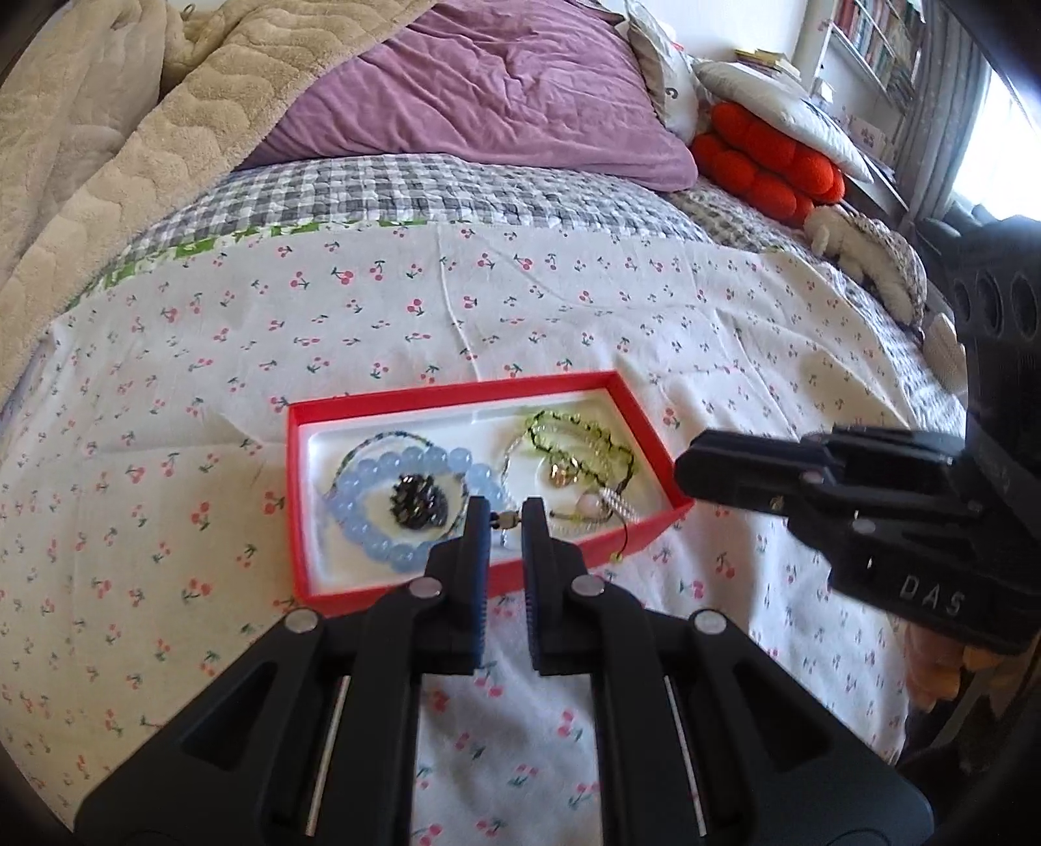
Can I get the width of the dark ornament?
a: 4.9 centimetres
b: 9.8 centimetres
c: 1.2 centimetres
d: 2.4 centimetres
d
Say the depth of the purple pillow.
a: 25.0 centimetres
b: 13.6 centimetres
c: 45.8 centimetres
c
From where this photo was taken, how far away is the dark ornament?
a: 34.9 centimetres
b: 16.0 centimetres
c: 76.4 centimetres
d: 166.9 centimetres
b
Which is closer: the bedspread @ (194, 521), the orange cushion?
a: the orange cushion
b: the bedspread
b
